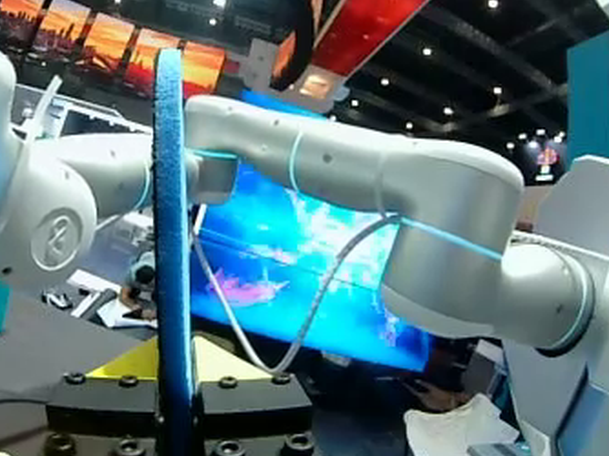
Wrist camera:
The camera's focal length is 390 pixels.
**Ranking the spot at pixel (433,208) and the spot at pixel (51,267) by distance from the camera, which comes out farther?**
The spot at pixel (433,208).

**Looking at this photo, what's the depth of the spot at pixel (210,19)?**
6.13 metres.

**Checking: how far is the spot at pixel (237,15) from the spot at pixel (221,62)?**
0.95 metres.

